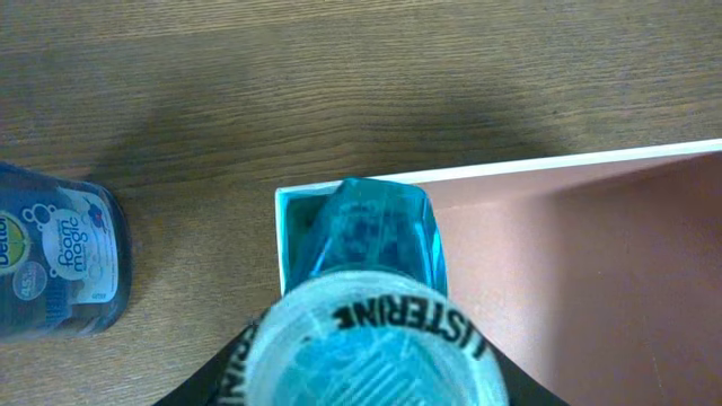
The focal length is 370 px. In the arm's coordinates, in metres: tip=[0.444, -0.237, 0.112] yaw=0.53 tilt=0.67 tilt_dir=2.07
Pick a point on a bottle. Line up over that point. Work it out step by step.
Bottle: at (372, 243)
Spot straight below the gripper: (358, 333)
Error right in the picture: about 0.003 m
Error up in the picture: about 0.020 m
Picture right, in the arm's axes = (cos(yaw), sin(yaw)) = (cos(0.53), sin(0.53)) = (0.863, 0.506)
Picture up, in the arm's axes = (-sin(yaw), cos(yaw)) = (-0.506, 0.863)
Move = error right * picture right + error up * picture up = 0.003 * (0.863, 0.506) + 0.020 * (-0.506, 0.863) = (-0.008, 0.019) m
Target = tip + move = (0.444, -0.237) + (-0.008, 0.019) = (0.436, -0.218) m
Distance to move = sqrt((-0.008)^2 + 0.019^2) = 0.021 m
Already lined up (within 0.02 m)? 0.021 >= 0.02, so no
